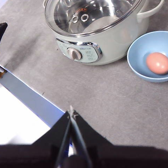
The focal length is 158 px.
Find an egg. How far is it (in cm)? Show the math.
Location: (159, 62)
Endpoints: (149, 54), (167, 72)
Apparent span = √((167 - 149)² + (72 - 54)²) = 25 px
Physical span ≈ 5.8 cm
Depth = focal length × physical span / apparent span = 158 × 5.8 / 25 = 36.7 cm
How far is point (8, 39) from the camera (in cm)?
64.3
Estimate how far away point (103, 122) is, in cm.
36.4
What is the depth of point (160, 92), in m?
0.35
